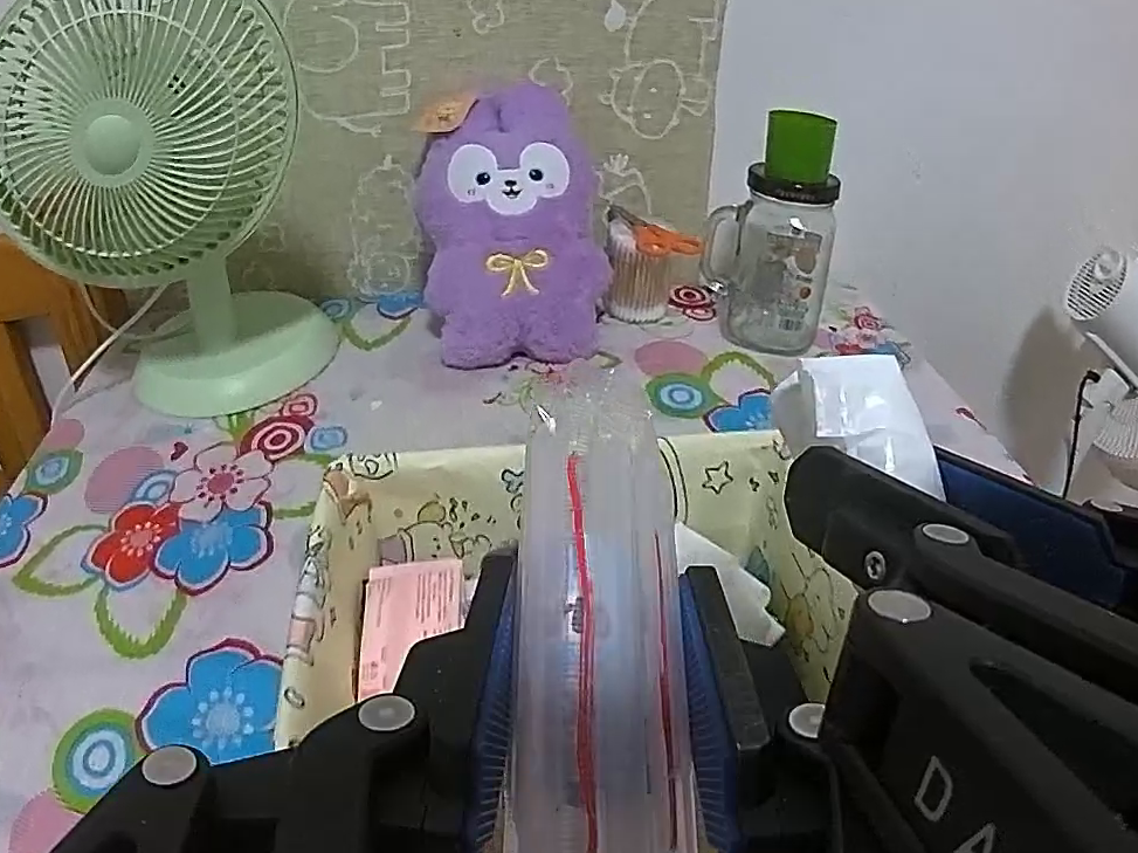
Ignore everything else; how wide is the purple plush toy? Report lengths in millimetres. Return JSON.
Answer: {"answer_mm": 124}
How far from the camera would you say the green fan is? Report lengths in millimetres. Return JSON.
Answer: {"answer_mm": 310}
